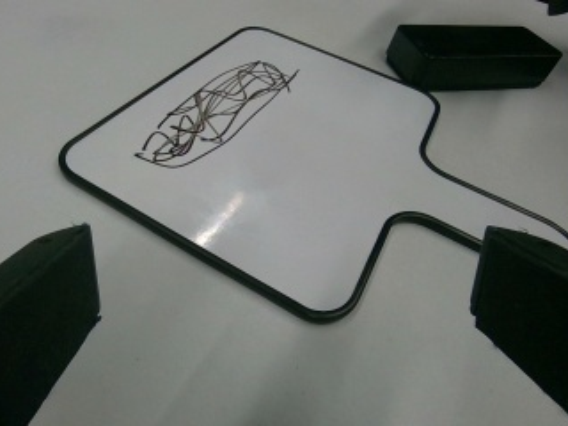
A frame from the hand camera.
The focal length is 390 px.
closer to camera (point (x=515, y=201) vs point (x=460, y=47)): point (x=515, y=201)
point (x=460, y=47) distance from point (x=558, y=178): 0.114 meters
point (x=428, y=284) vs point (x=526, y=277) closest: point (x=526, y=277)
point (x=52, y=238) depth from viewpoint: 0.076 meters
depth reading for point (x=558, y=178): 0.254 meters
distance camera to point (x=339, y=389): 0.145 meters
